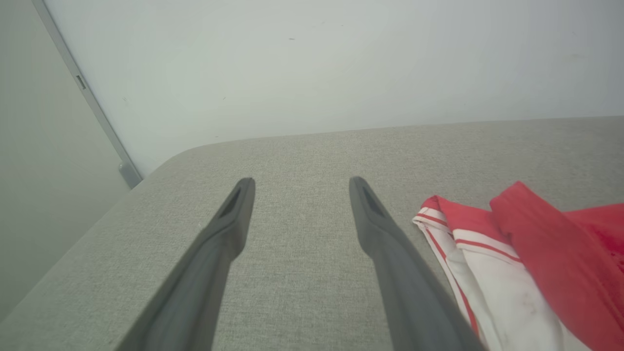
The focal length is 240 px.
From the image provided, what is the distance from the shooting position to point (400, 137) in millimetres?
408

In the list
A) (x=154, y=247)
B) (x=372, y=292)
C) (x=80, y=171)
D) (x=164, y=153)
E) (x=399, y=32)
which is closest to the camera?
(x=372, y=292)

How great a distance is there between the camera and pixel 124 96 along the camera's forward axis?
68.6 cm

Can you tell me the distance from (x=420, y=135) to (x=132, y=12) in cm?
71.7

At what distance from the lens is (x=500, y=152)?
0.319 m

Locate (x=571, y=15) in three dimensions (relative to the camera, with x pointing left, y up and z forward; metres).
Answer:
(-0.561, 0.329, 0.471)

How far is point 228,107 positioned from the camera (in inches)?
26.38

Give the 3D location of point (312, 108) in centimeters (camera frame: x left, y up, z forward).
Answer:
(0.0, 15.8, 64.5)

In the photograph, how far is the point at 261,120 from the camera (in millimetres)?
680

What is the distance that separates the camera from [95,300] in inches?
8.64

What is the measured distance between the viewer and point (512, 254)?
179 millimetres

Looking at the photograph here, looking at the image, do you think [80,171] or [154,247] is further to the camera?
[80,171]

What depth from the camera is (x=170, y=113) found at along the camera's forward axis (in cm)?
70.2

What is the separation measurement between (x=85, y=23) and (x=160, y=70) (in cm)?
21.5

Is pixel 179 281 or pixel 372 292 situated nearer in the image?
pixel 179 281

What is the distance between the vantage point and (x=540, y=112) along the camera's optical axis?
58.6cm

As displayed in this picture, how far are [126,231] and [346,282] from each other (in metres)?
0.290

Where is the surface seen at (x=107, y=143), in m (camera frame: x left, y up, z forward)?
(0.657, 0.076, 0.735)

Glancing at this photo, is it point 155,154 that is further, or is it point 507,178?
point 155,154

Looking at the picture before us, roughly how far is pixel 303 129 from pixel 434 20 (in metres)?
0.399

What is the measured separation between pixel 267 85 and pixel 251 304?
1.787 ft

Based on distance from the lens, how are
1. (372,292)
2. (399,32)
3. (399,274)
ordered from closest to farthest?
(399,274) → (372,292) → (399,32)

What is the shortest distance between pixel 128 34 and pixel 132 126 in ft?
0.937
